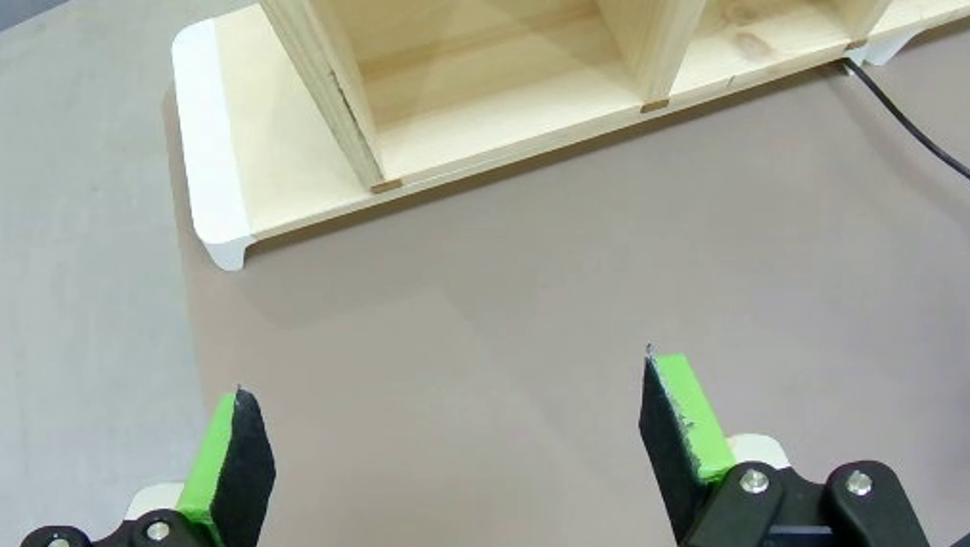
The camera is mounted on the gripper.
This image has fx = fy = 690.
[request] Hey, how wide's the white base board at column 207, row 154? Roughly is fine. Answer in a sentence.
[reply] To fit around the white base board at column 207, row 154, the fingers should spread 4 cm.
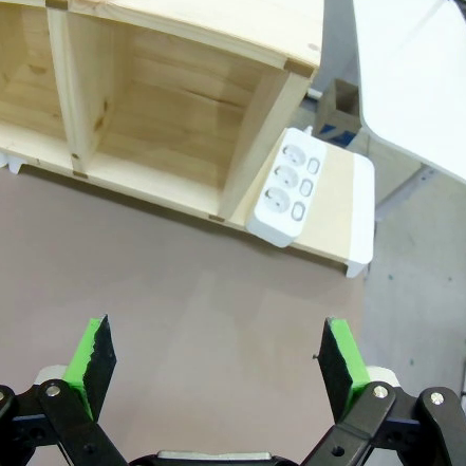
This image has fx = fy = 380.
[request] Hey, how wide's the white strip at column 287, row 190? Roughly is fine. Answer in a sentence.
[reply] To fit around the white strip at column 287, row 190, the fingers should spread 7 cm.
